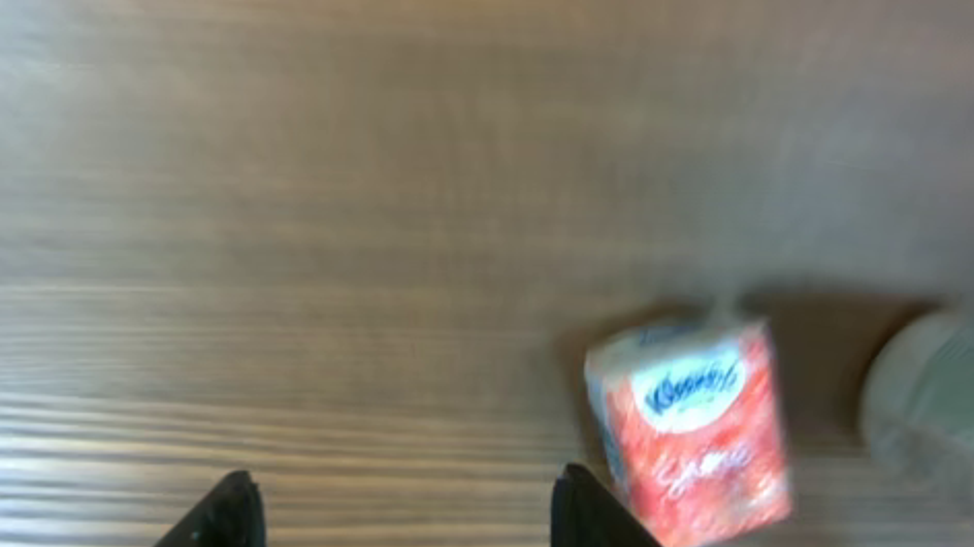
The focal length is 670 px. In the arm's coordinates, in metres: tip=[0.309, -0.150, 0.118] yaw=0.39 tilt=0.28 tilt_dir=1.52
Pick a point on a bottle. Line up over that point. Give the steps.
Bottle: at (966, 391)
Where the gripper would land: (359, 295)
Offset right in the picture ≈ 0.191 m
Offset up in the picture ≈ -0.025 m
Picture right, in the arm's axes = (cos(yaw), sin(yaw)) = (cos(0.39), sin(0.39)) = (0.925, 0.380)
Picture up, in the arm's axes = (-sin(yaw), cos(yaw)) = (-0.380, 0.925)
Move = offset right * picture right + offset up * picture up = 0.191 * (0.925, 0.380) + (-0.025) * (-0.380, 0.925) = (0.186, 0.049) m
Goal = tip + move = (0.309, -0.150) + (0.186, 0.049) = (0.495, -0.101) m
Length of the move = sqrt(0.186^2 + 0.049^2) = 0.192 m
Lined up before the move (within 0.02 m)? 0.192 >= 0.02, so no
